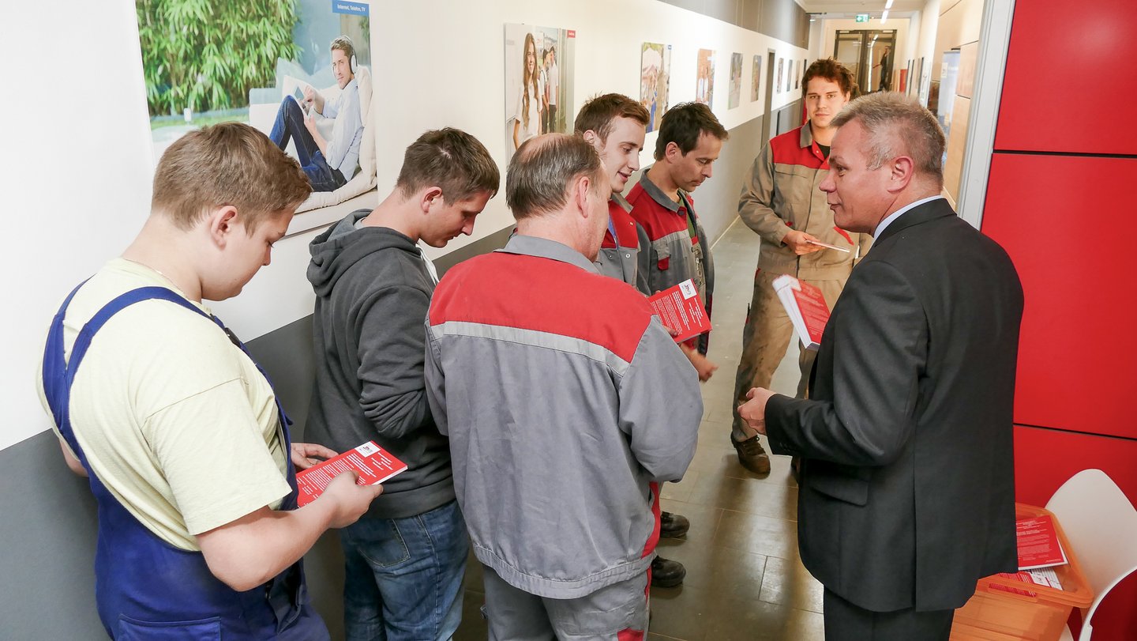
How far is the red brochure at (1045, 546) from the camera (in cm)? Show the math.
Endpoints: (1042, 515), (1042, 568)
True size ≈ 16.9 cm
Apparent size = 568 - 515 = 53 px
Focal length ≈ 740 px
Distance from the camera = focal length * true size / apparent size = 740 * 16.9 / 53 = 236.0 cm
